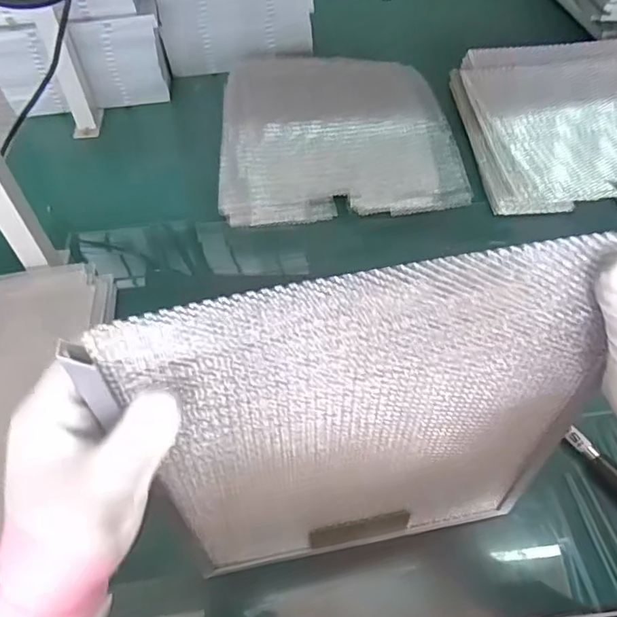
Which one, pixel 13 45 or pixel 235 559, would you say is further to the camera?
pixel 13 45

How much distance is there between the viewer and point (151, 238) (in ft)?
3.398

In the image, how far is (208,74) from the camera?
36.71 inches

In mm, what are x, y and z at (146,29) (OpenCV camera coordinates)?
(-242, -417, 797)

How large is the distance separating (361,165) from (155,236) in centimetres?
47.1

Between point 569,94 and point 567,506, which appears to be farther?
point 567,506

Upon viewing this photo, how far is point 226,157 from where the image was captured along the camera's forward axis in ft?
2.375

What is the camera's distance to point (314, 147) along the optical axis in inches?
28.59

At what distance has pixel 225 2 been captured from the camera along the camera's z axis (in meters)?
0.865

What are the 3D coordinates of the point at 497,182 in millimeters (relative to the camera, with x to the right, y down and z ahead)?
(256, -171, 722)

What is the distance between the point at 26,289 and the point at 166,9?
0.521 m

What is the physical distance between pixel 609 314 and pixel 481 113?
595 mm

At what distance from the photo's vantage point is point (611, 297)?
25.3cm

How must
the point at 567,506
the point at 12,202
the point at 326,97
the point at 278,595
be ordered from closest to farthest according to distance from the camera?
1. the point at 12,202
2. the point at 278,595
3. the point at 326,97
4. the point at 567,506

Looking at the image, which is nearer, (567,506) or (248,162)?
(248,162)

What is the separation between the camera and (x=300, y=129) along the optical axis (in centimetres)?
73.7

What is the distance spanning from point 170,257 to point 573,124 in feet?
2.366

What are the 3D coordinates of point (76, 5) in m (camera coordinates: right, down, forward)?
(-0.333, -0.435, 0.763)

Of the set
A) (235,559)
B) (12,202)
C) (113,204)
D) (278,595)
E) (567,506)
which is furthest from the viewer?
(567,506)

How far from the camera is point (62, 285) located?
0.623 metres

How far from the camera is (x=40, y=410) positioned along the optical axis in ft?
0.748

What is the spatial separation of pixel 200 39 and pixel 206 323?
26.05 inches

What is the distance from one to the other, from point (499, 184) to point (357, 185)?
0.192 meters
